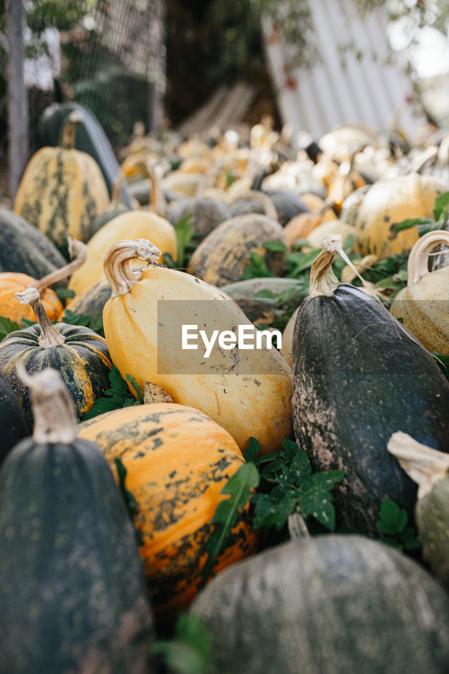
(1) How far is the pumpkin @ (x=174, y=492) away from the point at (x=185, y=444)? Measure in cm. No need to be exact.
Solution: Around 6 cm, point to point.
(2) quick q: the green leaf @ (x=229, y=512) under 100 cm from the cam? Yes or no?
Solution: yes
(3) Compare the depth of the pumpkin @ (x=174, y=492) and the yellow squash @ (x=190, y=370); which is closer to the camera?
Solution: The pumpkin is closer.
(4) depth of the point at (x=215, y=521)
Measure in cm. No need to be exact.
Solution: Roughly 76 cm from the viewpoint.
